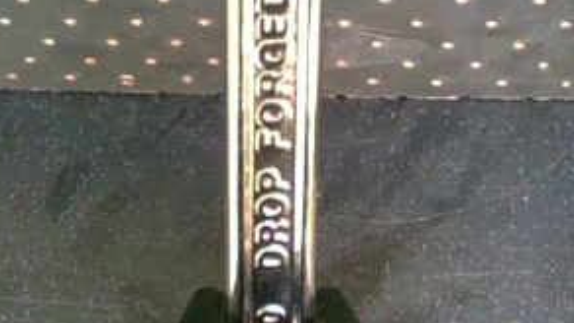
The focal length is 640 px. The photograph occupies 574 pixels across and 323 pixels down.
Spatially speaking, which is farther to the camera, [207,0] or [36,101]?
[36,101]

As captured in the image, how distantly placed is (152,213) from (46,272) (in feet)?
0.157

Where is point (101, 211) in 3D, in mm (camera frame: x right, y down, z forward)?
(-77, 21, 264)

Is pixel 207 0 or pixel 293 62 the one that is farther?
pixel 207 0

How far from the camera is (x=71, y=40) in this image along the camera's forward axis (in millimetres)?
247

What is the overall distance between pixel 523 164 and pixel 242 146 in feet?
0.685

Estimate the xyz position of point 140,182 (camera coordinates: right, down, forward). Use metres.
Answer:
(-0.062, 0.008, 0.267)

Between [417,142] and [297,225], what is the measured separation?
0.192 metres

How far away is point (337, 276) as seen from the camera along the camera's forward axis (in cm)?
25.2

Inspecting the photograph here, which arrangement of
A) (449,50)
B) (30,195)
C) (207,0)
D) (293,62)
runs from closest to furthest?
(293,62) < (207,0) < (449,50) < (30,195)

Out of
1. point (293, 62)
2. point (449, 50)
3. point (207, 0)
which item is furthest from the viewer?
point (449, 50)

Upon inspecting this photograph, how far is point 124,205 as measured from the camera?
0.264 metres

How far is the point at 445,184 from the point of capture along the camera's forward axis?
0.262 m

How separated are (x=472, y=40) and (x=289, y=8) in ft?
0.588

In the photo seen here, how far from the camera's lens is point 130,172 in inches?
10.59

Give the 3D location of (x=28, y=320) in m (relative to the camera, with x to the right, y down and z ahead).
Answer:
(-0.101, 0.061, 0.250)

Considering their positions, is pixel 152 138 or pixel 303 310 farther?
pixel 152 138

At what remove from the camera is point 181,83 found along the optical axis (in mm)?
274

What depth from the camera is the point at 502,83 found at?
0.867 ft

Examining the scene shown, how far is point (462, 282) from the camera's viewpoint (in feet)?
0.820

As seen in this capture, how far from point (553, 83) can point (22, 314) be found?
0.758 feet

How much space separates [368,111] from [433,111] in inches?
1.07

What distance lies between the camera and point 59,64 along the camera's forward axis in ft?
0.867
